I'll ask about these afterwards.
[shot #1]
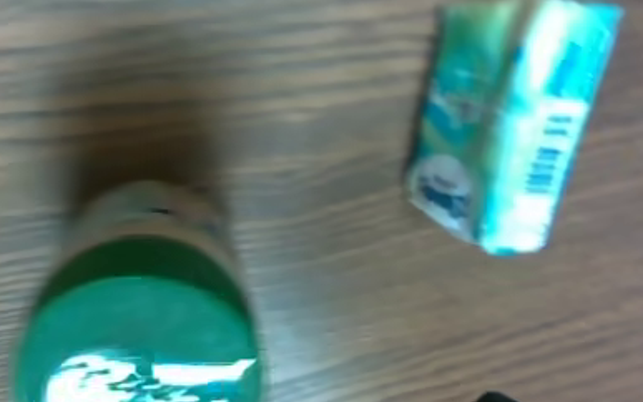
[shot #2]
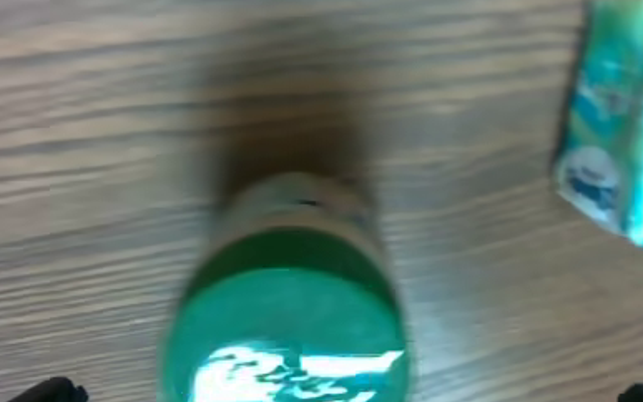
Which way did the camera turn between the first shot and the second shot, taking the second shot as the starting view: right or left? right
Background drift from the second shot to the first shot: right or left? left
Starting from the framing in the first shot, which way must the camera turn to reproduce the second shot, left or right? left
